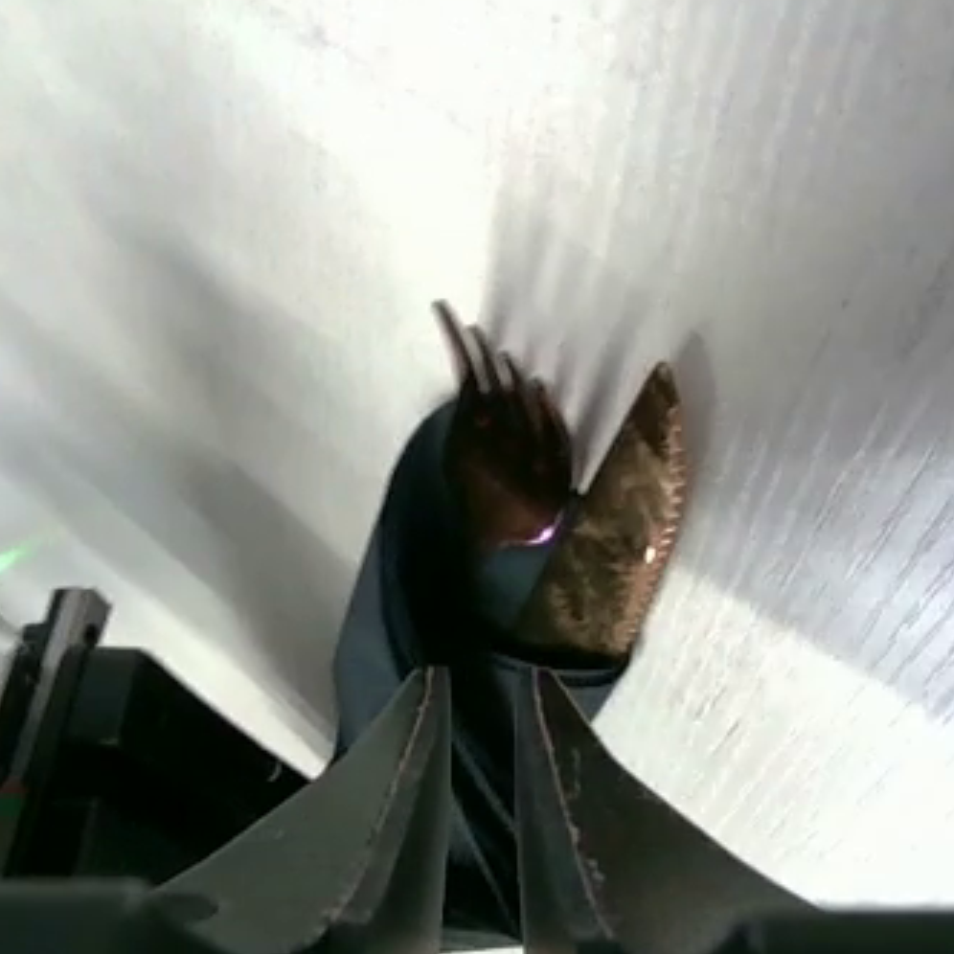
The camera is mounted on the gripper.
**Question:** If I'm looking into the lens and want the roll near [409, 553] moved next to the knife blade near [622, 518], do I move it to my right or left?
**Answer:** Left

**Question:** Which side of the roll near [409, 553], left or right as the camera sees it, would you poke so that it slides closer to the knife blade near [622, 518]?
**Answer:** Left

